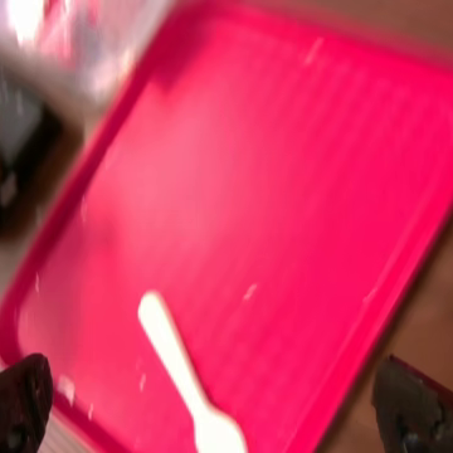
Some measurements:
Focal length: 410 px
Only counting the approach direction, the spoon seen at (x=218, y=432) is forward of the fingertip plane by 15.2cm.
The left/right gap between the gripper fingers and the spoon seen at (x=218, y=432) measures 0.4cm right.
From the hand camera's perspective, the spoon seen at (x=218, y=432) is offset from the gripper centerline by 21.0cm down.
